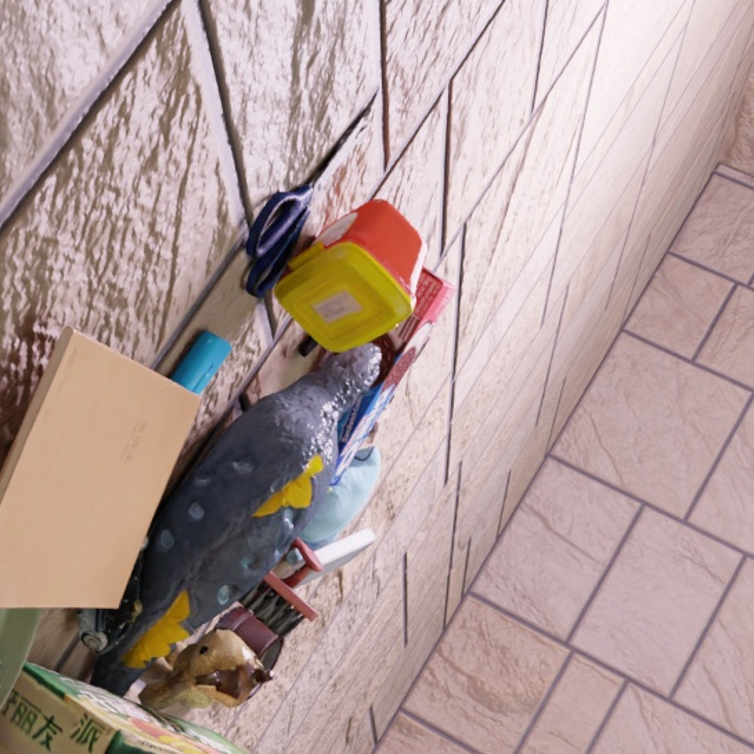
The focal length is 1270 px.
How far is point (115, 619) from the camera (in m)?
0.844
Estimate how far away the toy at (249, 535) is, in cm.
94.2
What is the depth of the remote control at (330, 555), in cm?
131.4
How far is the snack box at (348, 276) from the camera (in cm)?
90.2
